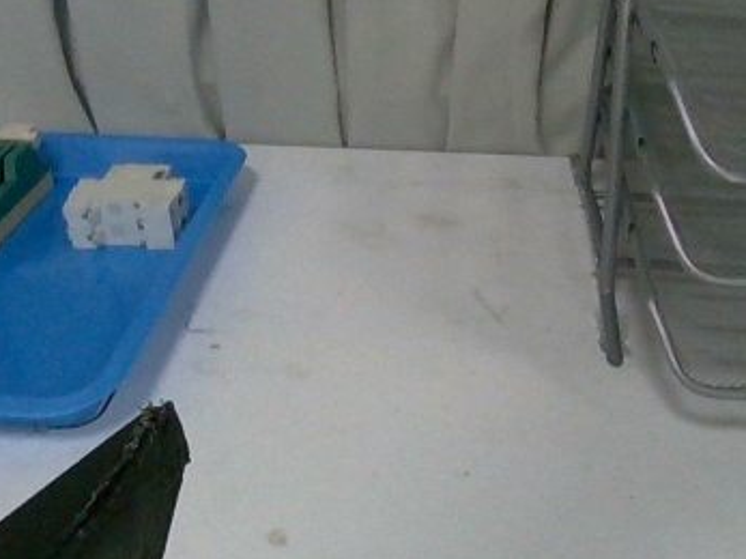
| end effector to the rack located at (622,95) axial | 39.2 centimetres. |
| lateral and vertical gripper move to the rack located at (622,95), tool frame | Right: 9.7 centimetres, then down: 10.8 centimetres. |
